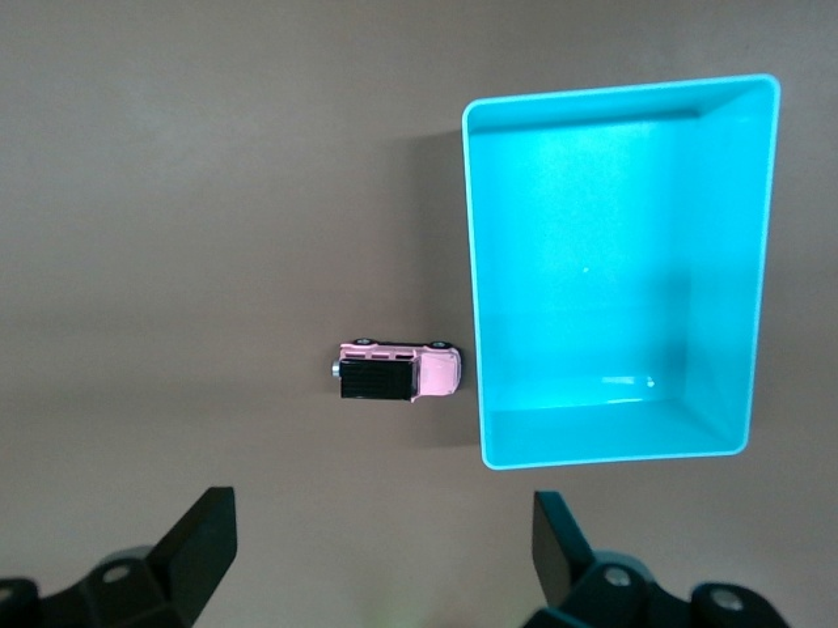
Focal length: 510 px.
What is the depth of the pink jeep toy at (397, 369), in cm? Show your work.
True size ≈ 13.0 cm
Opposite edges: (333, 366), (459, 373)
Size in pixels = √((459 - 333)² + (373 - 366)²) = 126 px
Depth = focal length × true size / size in pixels = 510 × 13.0 / 126 = 52.6 cm
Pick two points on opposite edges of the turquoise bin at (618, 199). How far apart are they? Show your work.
True size ≈ 25.3 cm
Opposite edges: (473, 281), (764, 264)
Size in pixels = √((764 - 473)² + (281 - 264)²) = 291 px
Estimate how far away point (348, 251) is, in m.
0.519
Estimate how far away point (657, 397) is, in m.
0.549
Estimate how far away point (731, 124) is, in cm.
41.9
